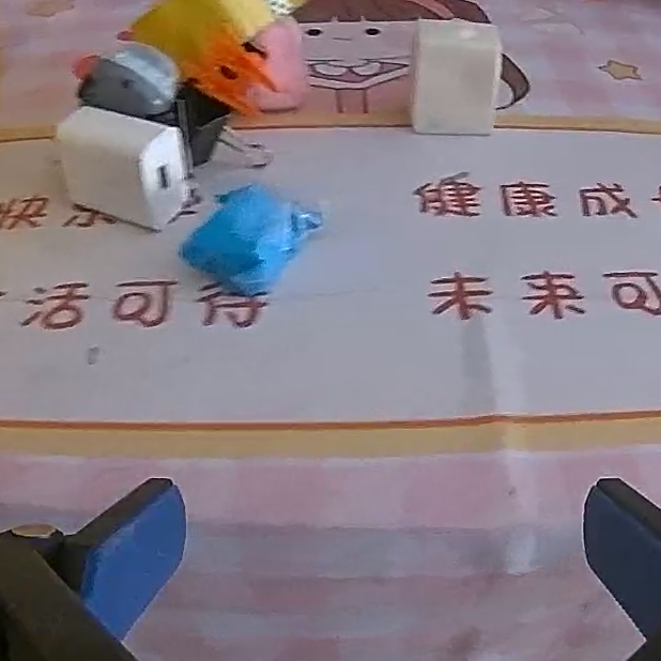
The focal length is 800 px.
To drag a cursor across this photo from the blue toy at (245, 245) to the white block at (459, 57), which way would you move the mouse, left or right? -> Right.
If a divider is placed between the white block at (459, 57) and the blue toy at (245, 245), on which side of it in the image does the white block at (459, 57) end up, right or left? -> Right.
